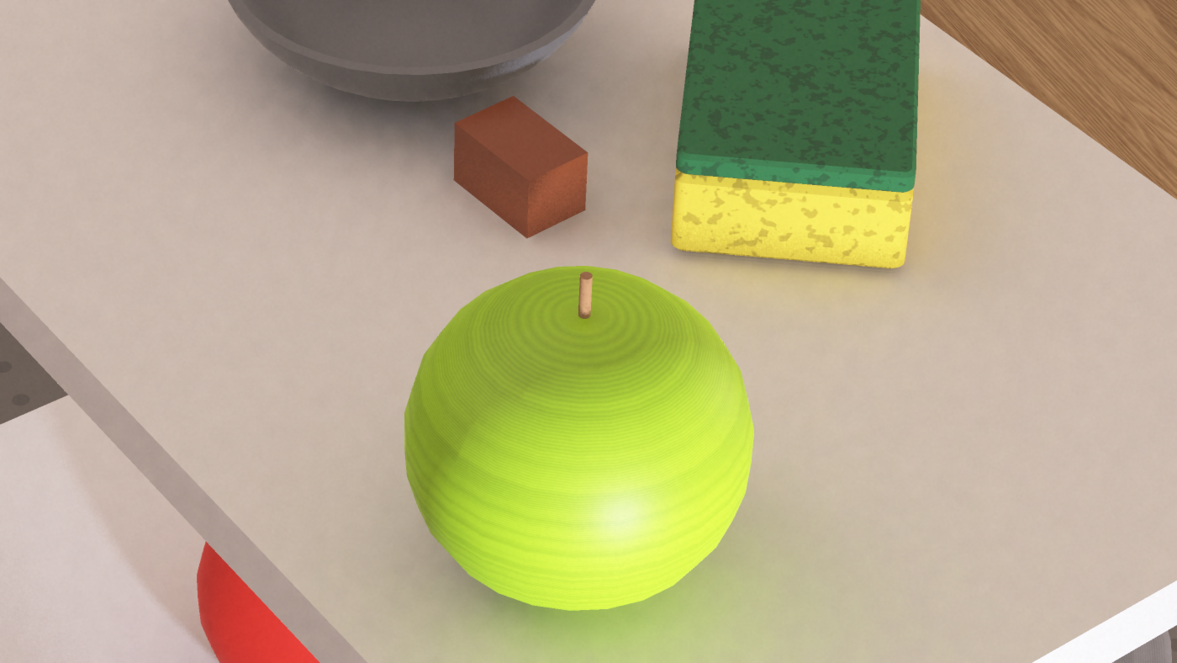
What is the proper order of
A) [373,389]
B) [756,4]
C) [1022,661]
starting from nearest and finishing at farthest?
[1022,661]
[373,389]
[756,4]

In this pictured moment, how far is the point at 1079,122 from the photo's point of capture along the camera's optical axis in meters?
3.182

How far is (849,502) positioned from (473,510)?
0.102m

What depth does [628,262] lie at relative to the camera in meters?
0.792

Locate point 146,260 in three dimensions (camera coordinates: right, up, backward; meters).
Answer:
(-0.103, 0.017, -0.786)

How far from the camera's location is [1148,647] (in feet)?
5.271

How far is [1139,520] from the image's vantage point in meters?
0.731

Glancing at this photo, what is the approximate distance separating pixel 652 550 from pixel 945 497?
0.300 feet

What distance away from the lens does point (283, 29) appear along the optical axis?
84.5 centimetres

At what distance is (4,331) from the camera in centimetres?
177.9

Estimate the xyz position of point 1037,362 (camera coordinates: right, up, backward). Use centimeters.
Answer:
(10.3, -0.7, -77.0)

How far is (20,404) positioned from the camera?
1.736m

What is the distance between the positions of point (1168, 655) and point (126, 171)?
898mm

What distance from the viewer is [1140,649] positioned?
1608 mm

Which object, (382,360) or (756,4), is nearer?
(382,360)

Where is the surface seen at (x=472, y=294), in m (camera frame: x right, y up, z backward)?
(-0.027, 0.009, -0.781)

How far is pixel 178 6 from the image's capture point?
86.5cm

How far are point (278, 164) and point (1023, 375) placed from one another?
18.8 centimetres

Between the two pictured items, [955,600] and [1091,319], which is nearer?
[955,600]

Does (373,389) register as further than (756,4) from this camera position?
No

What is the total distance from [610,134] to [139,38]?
0.408 feet

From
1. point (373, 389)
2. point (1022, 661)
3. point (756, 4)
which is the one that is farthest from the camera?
point (756, 4)
